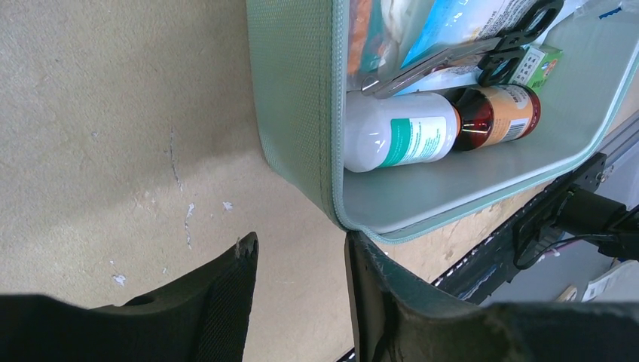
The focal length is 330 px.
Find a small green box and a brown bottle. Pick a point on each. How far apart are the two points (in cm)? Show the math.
Small green box: pixel (539, 60), depth ≈ 23.2 cm
Brown bottle: pixel (499, 108), depth ≈ 21.7 cm
Offset across the image ≈ 5.4 cm
Depth offset = 23.2 - 21.7 = 1.5 cm
Distance = √(offset across the image² + depth offset²) = √(5.4² + 1.5²) = 5.6 cm
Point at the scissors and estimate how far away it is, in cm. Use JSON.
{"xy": [496, 53], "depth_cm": 20.7}
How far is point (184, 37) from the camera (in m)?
0.151
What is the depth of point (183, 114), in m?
0.164
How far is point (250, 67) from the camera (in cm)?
17.1
